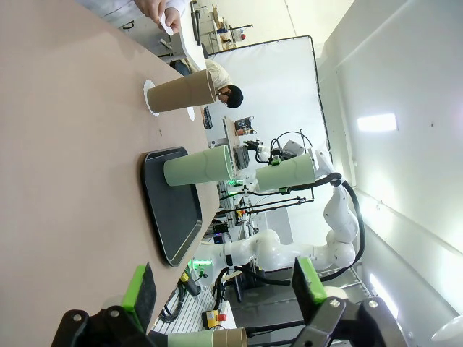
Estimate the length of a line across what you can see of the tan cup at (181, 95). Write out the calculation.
Actual span ≈ 6.9 cm
Edge pixels: (177, 79), (184, 107)
Apparent span = √((184 - 177)² + (107 - 79)²) = 29 px
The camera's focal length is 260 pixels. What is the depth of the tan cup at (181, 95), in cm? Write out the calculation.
Distance = focal length × actual span / apparent span = 260 × 6.9 / 29 = 61.9 cm
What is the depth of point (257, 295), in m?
4.248
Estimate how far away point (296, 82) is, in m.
3.495
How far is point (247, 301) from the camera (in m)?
4.148
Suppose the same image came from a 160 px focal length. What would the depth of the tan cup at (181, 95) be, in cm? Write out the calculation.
Distance = focal length × actual span / apparent span = 160 × 6.9 / 29 = 38.1 cm
